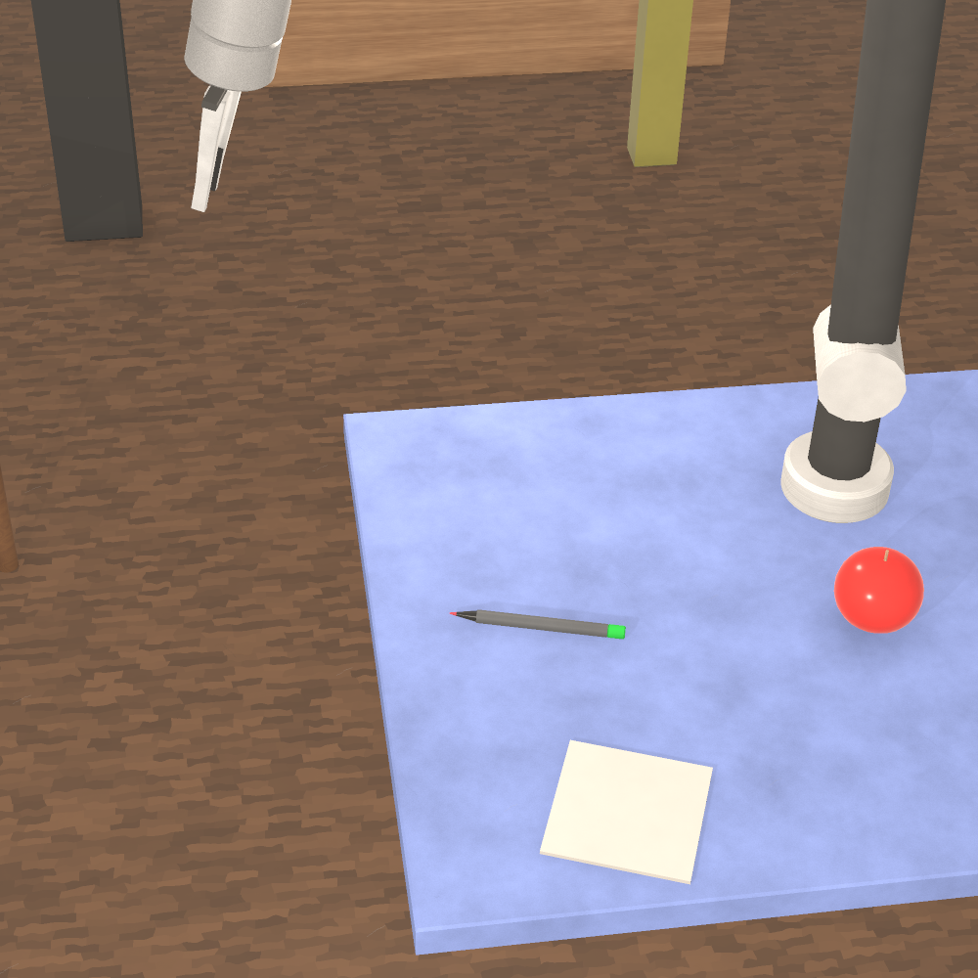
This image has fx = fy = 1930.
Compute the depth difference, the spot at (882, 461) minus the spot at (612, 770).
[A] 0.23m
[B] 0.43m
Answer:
A
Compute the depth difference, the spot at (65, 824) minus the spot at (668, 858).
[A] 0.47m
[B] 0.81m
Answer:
B
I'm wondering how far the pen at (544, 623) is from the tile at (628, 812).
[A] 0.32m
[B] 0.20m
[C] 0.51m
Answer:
B
